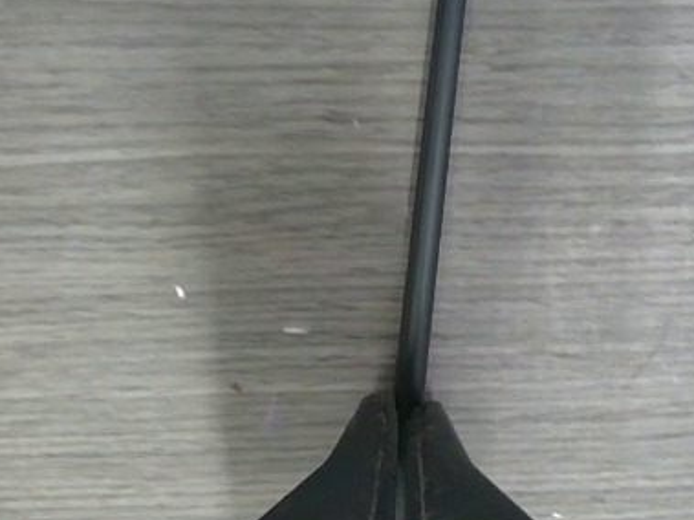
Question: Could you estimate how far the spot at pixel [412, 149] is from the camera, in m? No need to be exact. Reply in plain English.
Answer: Estimated at 0.14 m.

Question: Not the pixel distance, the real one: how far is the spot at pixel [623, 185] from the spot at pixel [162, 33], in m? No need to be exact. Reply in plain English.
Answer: Looks like 0.08 m.

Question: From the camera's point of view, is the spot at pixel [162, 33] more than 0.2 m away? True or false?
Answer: False.

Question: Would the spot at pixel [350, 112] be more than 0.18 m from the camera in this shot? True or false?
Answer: False.

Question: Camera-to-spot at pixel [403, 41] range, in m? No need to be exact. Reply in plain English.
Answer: It's roughly 0.14 m from the lens.

